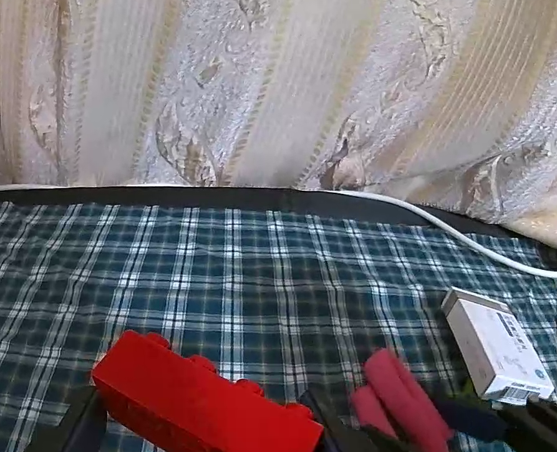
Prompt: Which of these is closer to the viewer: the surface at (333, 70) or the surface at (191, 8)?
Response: That's the surface at (191, 8).

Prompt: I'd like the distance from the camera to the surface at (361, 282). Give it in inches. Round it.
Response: Looks like 12 inches.

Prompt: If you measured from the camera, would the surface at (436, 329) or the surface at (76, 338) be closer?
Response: It looks like the surface at (76, 338) is nearer.

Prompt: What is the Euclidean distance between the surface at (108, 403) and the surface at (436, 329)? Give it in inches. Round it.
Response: That's roughly 10 inches.

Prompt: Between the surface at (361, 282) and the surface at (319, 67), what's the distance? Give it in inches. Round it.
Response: It's about 7 inches.

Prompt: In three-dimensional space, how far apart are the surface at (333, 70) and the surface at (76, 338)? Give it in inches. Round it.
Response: About 12 inches.

